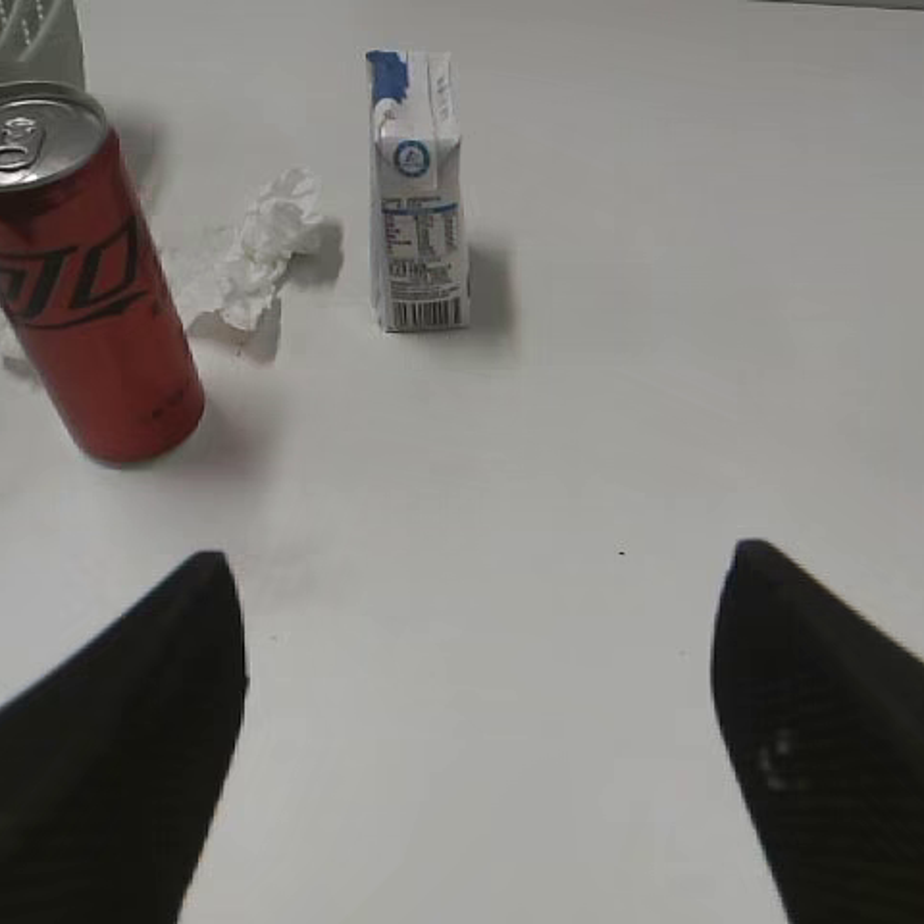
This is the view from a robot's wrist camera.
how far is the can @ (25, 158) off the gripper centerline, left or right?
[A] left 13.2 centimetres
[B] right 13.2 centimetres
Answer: A
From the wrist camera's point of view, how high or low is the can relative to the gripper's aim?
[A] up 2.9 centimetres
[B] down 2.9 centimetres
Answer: A
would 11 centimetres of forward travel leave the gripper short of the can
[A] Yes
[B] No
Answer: A
